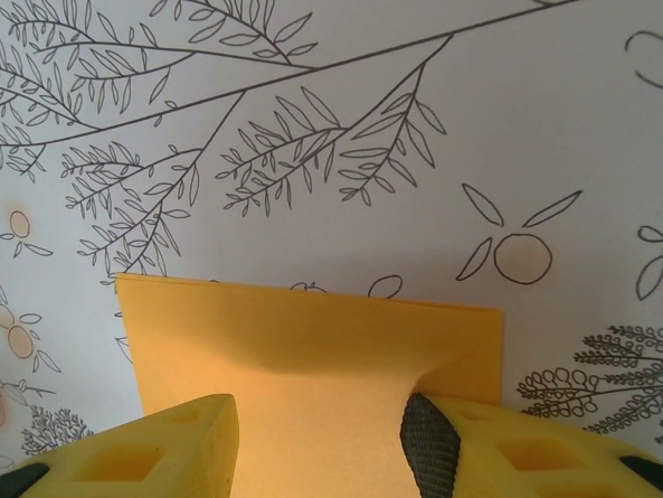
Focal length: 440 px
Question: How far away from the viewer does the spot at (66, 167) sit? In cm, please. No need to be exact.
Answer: About 11 centimeters.

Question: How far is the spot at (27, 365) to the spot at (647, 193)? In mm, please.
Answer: About 173 millimeters.

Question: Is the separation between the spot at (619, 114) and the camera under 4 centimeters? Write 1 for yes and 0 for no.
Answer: 0

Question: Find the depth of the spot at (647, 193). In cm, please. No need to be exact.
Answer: About 7 centimeters.

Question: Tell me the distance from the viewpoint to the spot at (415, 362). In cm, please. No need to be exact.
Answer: About 9 centimeters.

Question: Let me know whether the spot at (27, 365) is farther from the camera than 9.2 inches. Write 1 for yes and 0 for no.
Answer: 0

